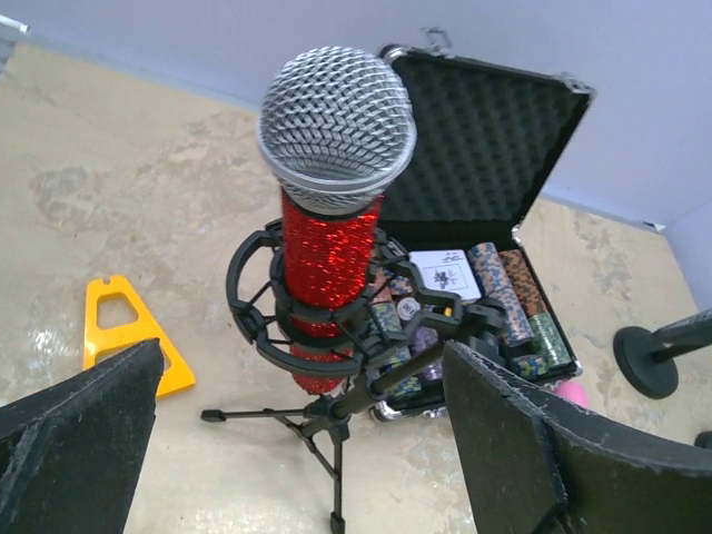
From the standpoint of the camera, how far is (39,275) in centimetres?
42.6

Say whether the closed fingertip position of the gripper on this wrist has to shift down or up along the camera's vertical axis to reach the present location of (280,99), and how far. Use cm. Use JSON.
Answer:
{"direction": "up", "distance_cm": 7.8}

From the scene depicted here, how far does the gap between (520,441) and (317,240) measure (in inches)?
4.39

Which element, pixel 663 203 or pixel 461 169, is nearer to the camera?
pixel 461 169

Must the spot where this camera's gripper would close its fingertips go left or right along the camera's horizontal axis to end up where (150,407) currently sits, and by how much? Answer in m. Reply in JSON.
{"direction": "left", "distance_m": 0.042}

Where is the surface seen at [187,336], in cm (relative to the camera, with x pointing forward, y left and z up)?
(45.9, 16.6, -6.8)

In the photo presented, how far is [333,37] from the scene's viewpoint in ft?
1.975

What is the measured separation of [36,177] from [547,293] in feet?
2.210

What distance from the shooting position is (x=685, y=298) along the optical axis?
2.864 feet

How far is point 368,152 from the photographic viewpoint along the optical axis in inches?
5.89

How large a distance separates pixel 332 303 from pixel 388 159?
8.7cm

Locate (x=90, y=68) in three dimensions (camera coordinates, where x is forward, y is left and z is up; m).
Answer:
(0.567, 0.327, 0.245)

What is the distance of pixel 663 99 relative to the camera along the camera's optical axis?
28.20 inches

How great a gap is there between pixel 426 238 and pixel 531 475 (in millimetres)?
543

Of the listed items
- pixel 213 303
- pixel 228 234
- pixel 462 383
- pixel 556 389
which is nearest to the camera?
pixel 462 383

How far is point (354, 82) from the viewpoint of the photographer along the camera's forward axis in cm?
14.9

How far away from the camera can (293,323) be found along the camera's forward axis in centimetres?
24.2

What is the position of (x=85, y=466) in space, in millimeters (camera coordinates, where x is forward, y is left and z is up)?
(95, 56, -41)

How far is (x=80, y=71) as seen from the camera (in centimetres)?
55.8

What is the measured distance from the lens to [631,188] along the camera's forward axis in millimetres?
879

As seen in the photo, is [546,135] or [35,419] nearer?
[35,419]

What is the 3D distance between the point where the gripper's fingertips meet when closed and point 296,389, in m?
0.350

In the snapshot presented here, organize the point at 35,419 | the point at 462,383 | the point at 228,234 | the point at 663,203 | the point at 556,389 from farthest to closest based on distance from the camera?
the point at 663,203, the point at 556,389, the point at 228,234, the point at 462,383, the point at 35,419

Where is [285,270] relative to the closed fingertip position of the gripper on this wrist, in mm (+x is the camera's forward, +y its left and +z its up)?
(73, 16, 24)

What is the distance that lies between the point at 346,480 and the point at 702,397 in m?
0.614

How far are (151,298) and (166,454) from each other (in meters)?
0.150

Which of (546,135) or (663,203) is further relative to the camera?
(663,203)
